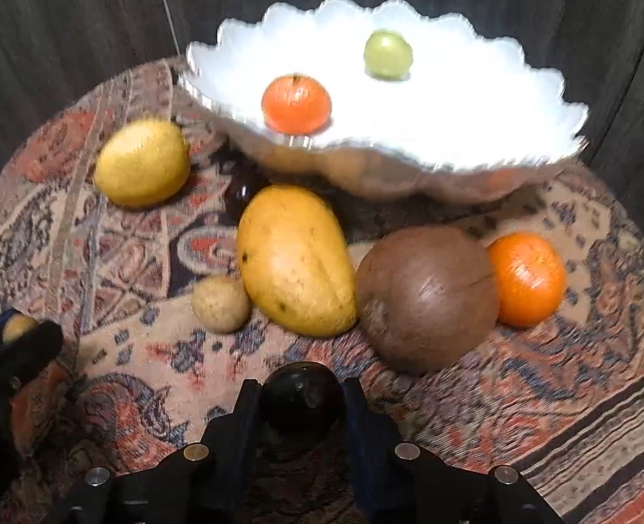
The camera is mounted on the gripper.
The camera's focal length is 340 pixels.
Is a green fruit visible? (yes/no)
Yes

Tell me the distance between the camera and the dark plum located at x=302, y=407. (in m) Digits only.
0.100

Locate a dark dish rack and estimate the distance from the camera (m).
No dark dish rack in view

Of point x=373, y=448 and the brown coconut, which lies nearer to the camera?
point x=373, y=448

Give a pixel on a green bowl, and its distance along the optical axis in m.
Green bowl not visible

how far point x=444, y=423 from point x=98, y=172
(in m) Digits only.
0.230

